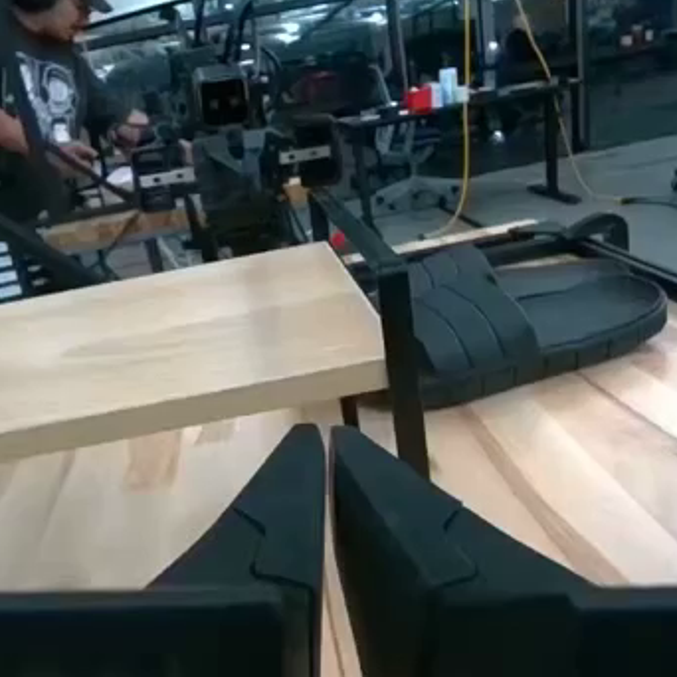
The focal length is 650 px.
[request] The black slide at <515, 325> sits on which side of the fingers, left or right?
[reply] right
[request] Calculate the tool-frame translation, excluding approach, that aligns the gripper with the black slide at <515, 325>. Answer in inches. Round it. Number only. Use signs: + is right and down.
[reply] [7, 4]
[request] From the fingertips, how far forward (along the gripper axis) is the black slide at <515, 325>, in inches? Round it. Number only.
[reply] 14
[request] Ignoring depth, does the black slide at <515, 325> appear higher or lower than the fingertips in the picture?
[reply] higher
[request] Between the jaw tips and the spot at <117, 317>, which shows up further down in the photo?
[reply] the jaw tips
